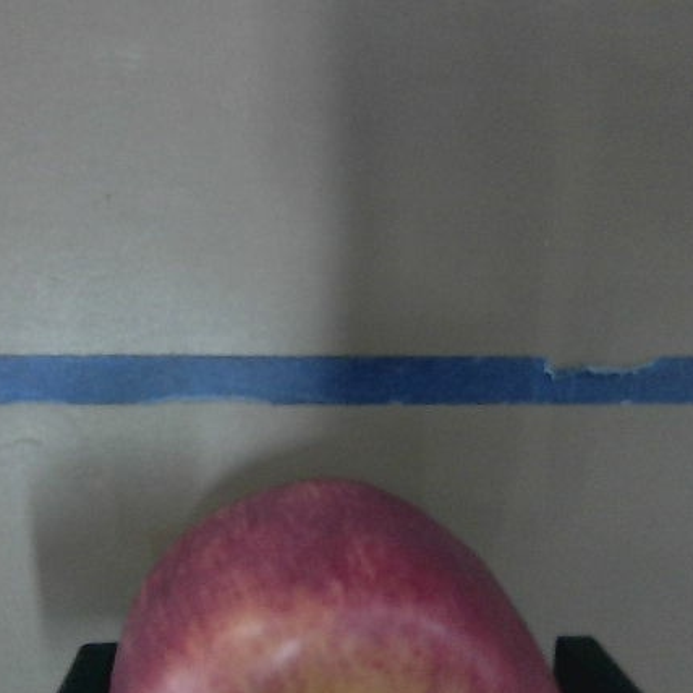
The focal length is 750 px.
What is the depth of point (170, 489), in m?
0.155
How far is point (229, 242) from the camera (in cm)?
14.6
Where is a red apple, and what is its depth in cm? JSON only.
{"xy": [319, 632], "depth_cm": 11.9}
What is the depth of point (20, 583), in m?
0.158
